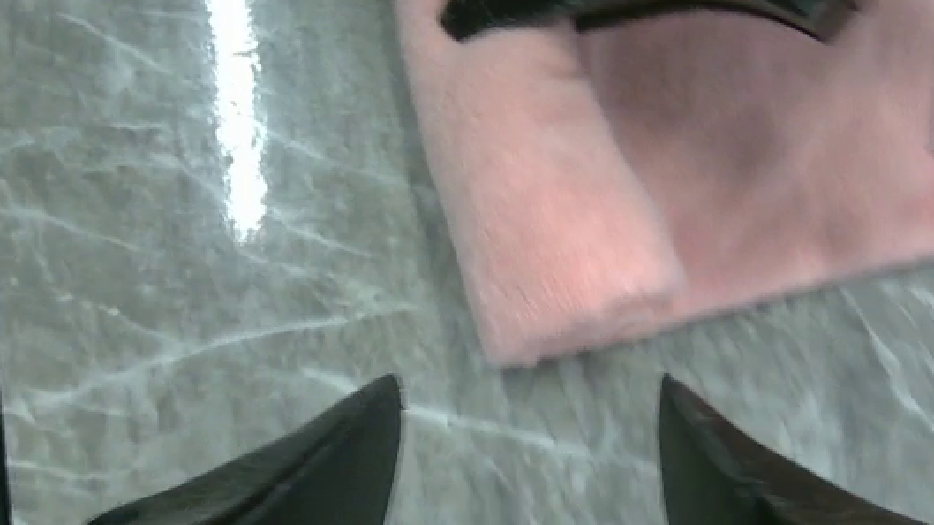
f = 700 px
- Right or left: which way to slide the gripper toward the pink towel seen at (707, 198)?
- right
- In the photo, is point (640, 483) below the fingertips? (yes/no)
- yes
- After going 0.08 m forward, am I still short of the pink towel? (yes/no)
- yes
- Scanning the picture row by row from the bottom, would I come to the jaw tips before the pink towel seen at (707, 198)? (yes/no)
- yes
